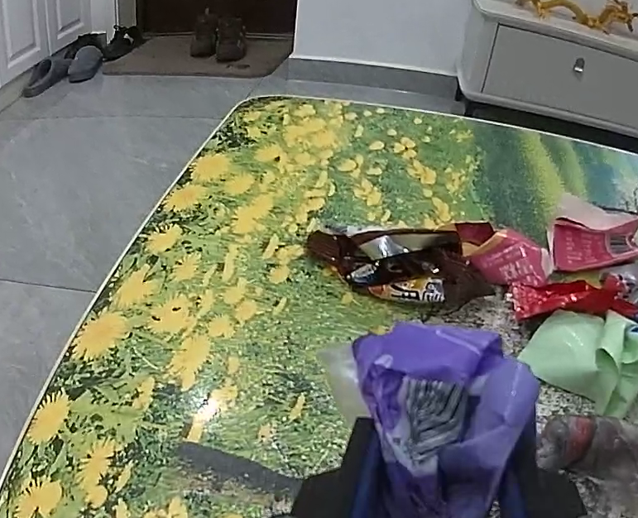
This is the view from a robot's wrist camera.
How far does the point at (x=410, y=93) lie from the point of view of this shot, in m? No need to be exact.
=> 1.77 m.
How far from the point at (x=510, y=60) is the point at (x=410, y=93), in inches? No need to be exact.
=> 19 in.
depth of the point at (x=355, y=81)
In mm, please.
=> 1806 mm.
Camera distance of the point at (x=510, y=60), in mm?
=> 1365 mm.
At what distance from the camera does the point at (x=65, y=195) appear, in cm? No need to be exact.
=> 123 cm.
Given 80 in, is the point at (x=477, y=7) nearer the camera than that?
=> Yes.
